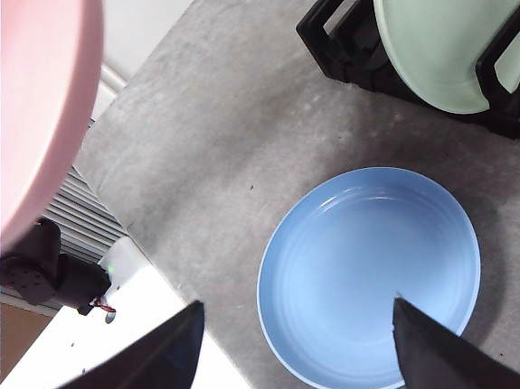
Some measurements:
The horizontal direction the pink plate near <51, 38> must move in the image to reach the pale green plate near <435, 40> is right.
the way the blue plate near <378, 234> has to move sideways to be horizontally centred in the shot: left.
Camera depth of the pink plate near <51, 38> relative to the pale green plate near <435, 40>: closer.
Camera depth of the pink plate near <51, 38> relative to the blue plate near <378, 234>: closer.
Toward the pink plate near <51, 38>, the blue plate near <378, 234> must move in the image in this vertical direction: up.
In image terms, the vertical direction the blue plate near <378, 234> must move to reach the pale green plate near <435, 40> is up.
